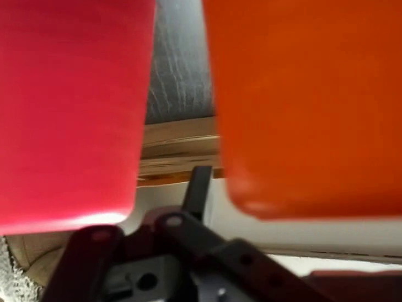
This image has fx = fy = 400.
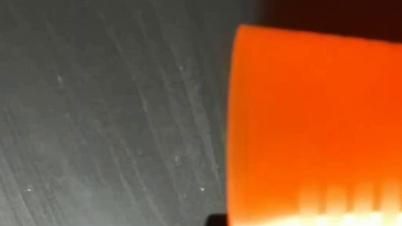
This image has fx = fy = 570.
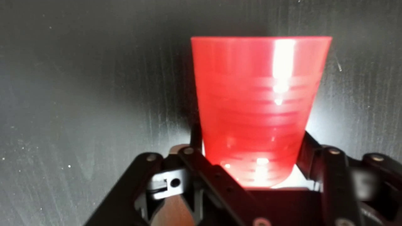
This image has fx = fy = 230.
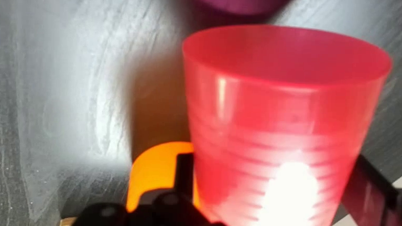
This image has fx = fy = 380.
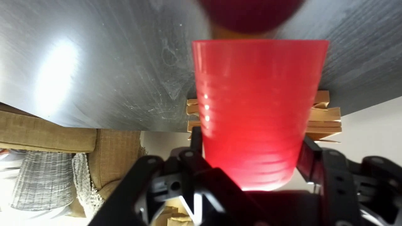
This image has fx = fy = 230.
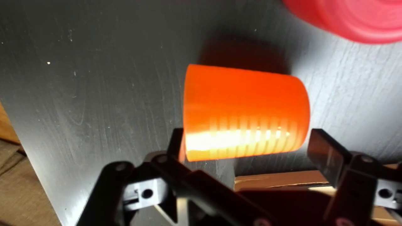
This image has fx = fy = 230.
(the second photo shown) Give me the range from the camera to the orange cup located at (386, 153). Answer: 0.127 metres.
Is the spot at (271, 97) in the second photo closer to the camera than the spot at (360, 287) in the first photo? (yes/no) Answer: No.
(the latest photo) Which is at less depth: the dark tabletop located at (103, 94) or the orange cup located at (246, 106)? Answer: The orange cup.
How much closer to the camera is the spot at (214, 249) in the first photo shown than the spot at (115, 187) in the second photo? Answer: 0.166 metres.
